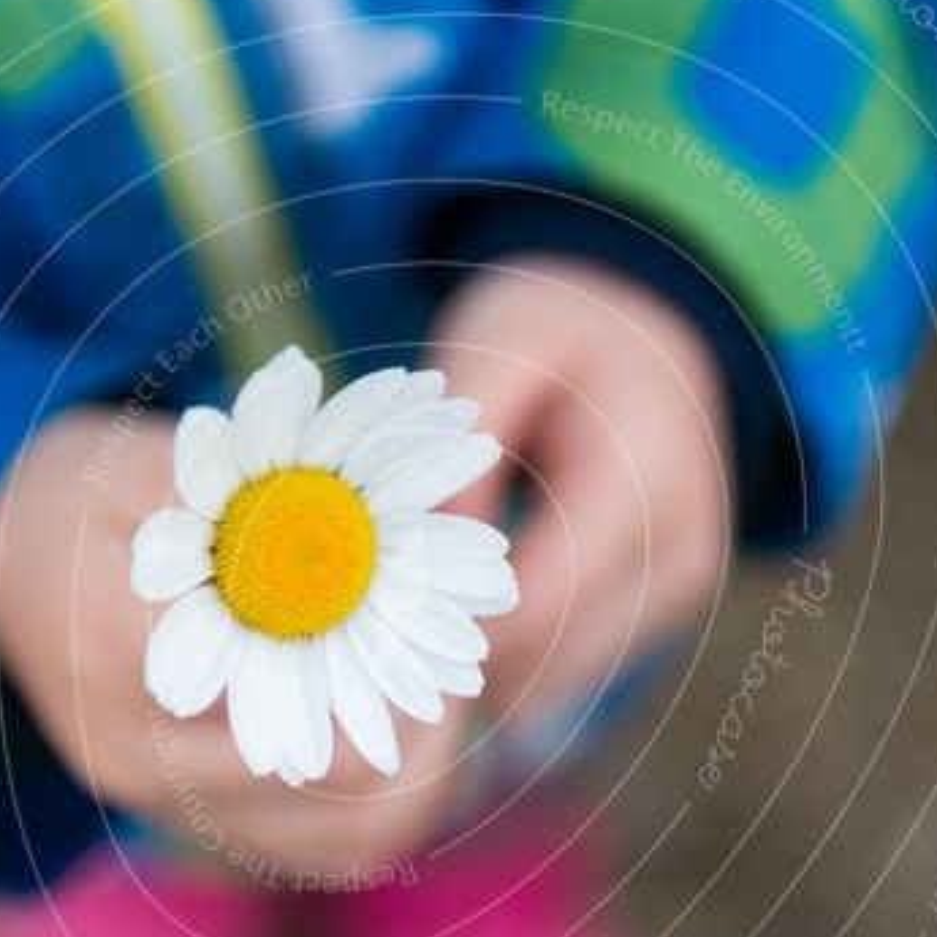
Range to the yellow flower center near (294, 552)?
38.5 cm
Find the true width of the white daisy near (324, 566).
5.0 cm
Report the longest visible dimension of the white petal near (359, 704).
1.8 cm
